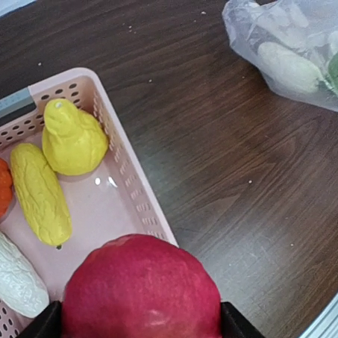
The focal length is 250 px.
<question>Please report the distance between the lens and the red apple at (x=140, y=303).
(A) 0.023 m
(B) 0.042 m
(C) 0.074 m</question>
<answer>(C)</answer>
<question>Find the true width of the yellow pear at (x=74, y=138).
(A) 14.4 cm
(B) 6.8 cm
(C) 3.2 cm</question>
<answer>(B)</answer>
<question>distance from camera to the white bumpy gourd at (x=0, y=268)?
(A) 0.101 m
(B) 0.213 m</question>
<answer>(B)</answer>
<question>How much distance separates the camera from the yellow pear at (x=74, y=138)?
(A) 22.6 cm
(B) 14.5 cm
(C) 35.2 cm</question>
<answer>(A)</answer>
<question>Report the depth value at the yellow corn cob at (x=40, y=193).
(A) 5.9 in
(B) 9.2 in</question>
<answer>(B)</answer>
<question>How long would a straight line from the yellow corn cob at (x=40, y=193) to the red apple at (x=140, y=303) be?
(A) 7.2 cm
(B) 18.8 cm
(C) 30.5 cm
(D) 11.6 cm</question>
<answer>(B)</answer>
